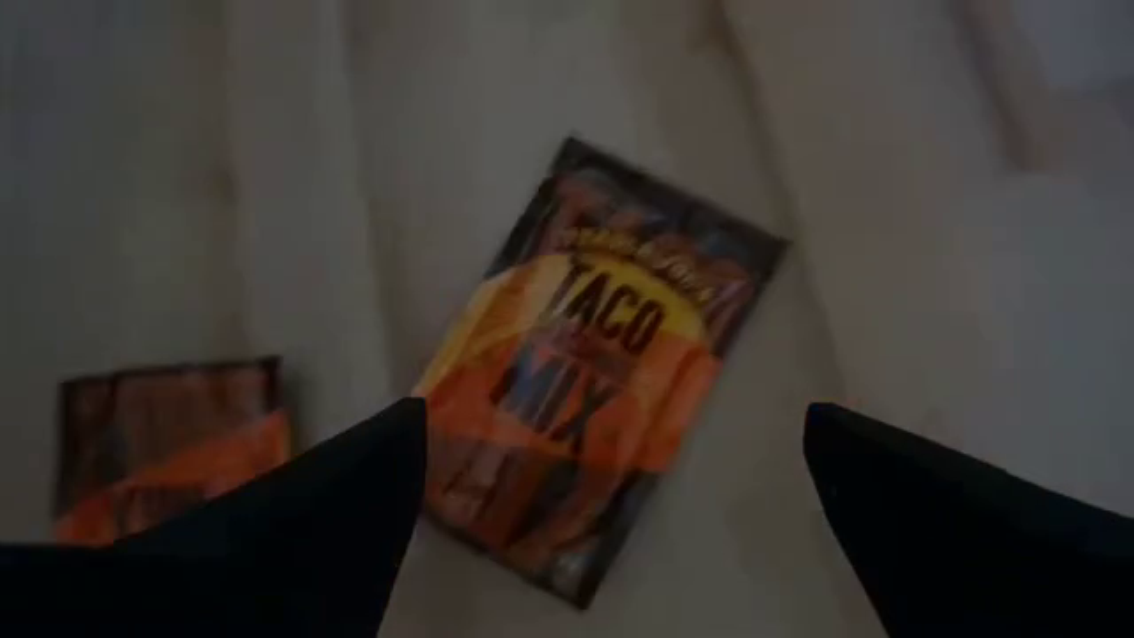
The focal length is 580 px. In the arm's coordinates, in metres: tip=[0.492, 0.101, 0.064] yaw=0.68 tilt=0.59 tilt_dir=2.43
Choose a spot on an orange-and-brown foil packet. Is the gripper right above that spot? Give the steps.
Orange-and-brown foil packet: pixel (564, 383)
Spot straight below the gripper: (630, 428)
Offset right in the picture ≈ -0.018 m
Offset up in the picture ≈ 0.013 m
Picture right, in the arm's axes = (cos(yaw), sin(yaw)) = (cos(0.68), sin(0.68)) = (0.778, 0.629)
Picture up, in the arm's axes = (-sin(yaw), cos(yaw)) = (-0.629, 0.778)
Move = offset right × picture right + offset up × picture up = -0.018 × (0.778, 0.629) + 0.013 × (-0.629, 0.778) = (-0.022, -0.001) m
Goal = tip + move = (0.492, 0.101) + (-0.022, -0.001) = (0.470, 0.100) m
Distance to move = √((-0.022)² + (-0.001)²) = 0.022 m
Lined up (within 0.02 m)? 0.022 ≥ 0.02, so no
